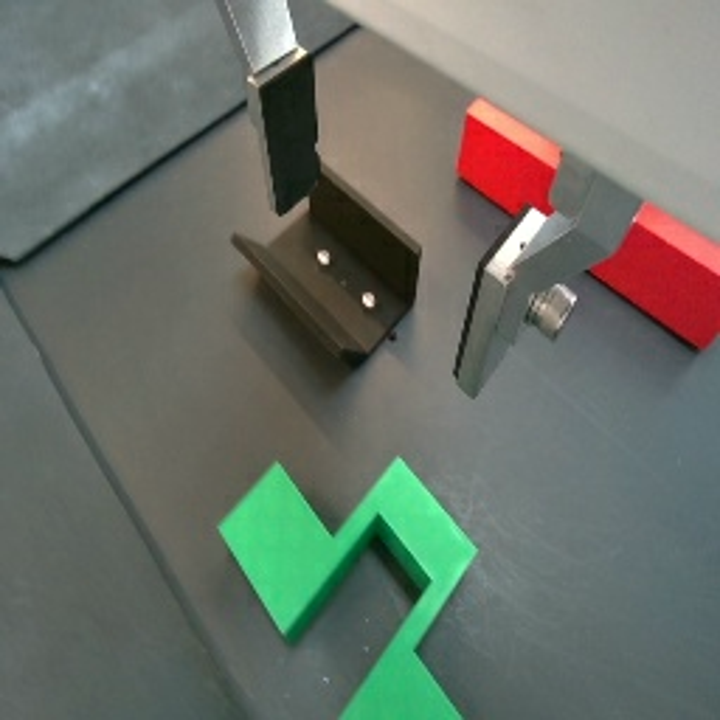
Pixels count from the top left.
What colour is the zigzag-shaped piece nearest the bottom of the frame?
The zigzag piece is green.
Do you think the surface at (257, 217) or the surface at (496, 414) is closer to the camera?
The surface at (496, 414) is nearer the lens.
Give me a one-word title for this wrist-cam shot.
Workstation
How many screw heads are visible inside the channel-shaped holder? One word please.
Two
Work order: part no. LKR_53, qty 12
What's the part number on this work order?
The part number is LKR_53.
Quick one: the surface at (158, 535) nearer the lens than the surface at (527, 153)?
yes
Which is farther out, the surface at (302, 364) or the surface at (532, 507)?
That would be the surface at (302, 364).
Is the fixture at (336, 268) less than 0.6 m from the camera?
yes
